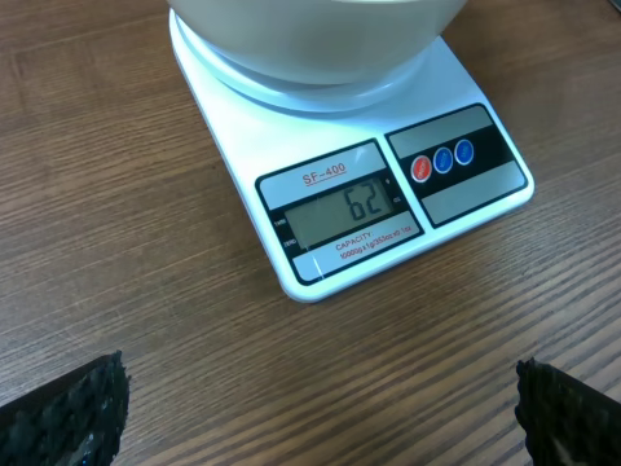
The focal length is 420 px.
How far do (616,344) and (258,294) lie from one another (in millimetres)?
192

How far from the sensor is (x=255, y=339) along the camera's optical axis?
0.194 meters

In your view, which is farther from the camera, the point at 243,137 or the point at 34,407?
the point at 243,137

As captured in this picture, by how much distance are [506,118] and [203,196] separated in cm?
19.6

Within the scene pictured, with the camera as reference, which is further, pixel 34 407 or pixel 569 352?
pixel 569 352

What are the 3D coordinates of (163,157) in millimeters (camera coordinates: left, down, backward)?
(77, -40, -224)

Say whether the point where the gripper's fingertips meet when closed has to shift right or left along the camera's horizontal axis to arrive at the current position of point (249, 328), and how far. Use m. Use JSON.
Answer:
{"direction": "left", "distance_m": 0.032}

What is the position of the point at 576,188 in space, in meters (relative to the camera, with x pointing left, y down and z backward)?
(-0.165, -0.028, -0.252)

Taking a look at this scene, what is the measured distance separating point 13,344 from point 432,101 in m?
0.232

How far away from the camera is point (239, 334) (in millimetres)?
194

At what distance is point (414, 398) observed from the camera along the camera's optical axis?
0.192 metres

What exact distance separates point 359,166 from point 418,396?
0.114m

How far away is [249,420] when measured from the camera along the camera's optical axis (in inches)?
7.11

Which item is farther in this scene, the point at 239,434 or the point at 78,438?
the point at 239,434

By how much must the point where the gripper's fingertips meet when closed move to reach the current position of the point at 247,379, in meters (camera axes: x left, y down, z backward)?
(0.031, 0.031, -0.092)

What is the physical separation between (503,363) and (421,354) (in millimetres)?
43

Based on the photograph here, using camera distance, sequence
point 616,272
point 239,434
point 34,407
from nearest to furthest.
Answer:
point 34,407
point 239,434
point 616,272

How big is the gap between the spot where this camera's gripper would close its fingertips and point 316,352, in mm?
102

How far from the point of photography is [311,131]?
0.695 ft

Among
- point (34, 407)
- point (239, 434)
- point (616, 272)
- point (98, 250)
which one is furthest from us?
point (616, 272)

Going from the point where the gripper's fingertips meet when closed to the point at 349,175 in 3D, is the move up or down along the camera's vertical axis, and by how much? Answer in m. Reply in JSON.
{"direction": "up", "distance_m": 0.062}

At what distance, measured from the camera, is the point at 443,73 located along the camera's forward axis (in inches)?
9.43

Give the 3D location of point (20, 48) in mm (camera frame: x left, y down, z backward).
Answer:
(161, -102, -239)

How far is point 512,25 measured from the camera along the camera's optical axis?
30.2cm

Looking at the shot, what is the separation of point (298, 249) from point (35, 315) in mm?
117

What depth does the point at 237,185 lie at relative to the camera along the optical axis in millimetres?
201

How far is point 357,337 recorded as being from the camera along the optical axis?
20.0cm
